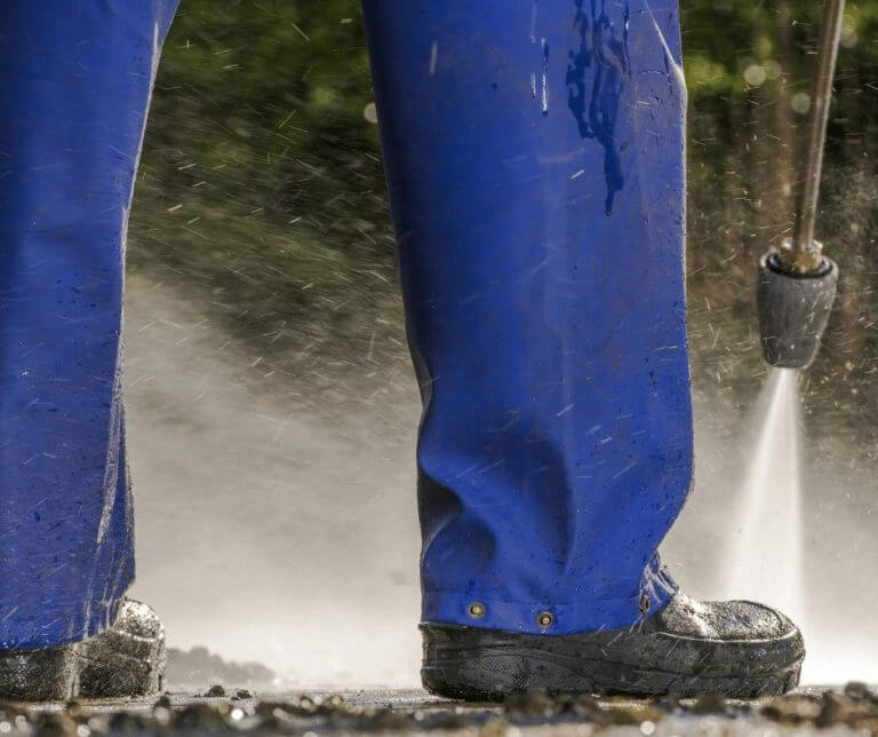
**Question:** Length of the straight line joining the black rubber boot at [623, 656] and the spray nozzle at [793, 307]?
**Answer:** 0.59 m

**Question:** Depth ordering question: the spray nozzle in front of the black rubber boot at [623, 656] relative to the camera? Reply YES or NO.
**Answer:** NO

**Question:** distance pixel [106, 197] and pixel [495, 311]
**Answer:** 0.28 m

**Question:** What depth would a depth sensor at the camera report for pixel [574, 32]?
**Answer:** 1.46 m

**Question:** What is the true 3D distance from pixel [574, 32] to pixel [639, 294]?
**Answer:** 0.18 m

